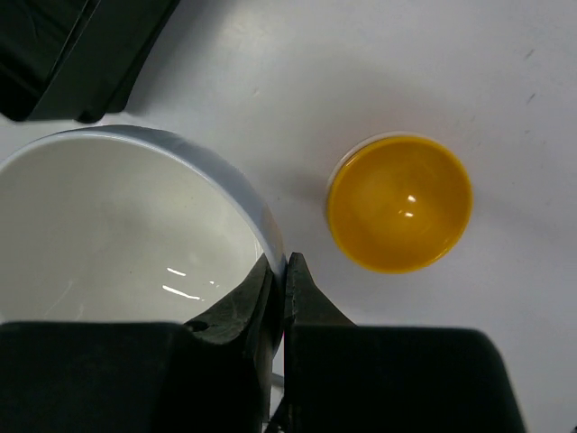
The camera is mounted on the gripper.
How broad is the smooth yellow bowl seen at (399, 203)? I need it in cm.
11.0 centimeters wide.
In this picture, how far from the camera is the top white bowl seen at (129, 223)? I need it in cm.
About 17.2 centimeters from the camera.
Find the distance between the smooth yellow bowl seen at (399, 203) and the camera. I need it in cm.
That's 31.1 centimeters.
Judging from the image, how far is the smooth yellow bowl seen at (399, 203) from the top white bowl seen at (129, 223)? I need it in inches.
They're about 8.8 inches apart.
